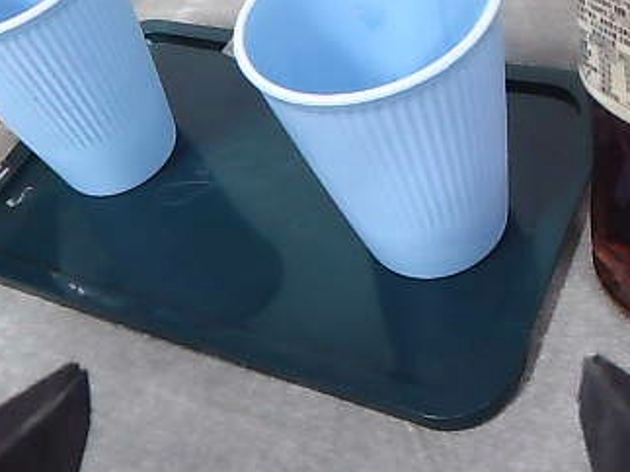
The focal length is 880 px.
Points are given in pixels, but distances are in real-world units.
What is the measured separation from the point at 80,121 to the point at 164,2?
148mm

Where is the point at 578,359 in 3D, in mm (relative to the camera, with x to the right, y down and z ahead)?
(87, 41, 292)

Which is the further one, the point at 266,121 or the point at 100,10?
the point at 266,121

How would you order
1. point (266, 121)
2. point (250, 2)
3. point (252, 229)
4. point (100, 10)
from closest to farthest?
point (250, 2), point (100, 10), point (252, 229), point (266, 121)

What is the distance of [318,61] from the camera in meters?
0.30

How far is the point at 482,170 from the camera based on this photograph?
0.28 m

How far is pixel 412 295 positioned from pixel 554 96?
0.11 metres

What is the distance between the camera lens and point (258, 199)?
14.44 inches

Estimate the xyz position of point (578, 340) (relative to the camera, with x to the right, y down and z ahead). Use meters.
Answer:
(0.088, 0.035, 0.296)

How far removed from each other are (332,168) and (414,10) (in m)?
0.07

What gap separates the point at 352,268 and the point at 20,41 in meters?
0.14

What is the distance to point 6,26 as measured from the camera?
30.5 centimetres

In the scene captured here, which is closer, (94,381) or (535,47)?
(94,381)

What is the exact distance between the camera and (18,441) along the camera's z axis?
10.1cm

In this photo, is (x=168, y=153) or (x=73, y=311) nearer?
(x=73, y=311)

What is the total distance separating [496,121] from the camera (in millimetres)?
272

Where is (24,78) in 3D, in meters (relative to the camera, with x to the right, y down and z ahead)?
(-0.107, -0.058, 0.325)

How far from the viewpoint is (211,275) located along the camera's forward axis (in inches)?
13.78

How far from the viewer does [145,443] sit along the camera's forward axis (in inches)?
12.55

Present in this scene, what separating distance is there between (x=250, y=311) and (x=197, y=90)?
133 millimetres

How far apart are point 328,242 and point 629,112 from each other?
0.15 m

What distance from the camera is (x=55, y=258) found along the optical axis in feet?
1.24

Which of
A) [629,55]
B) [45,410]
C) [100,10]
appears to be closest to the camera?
[45,410]
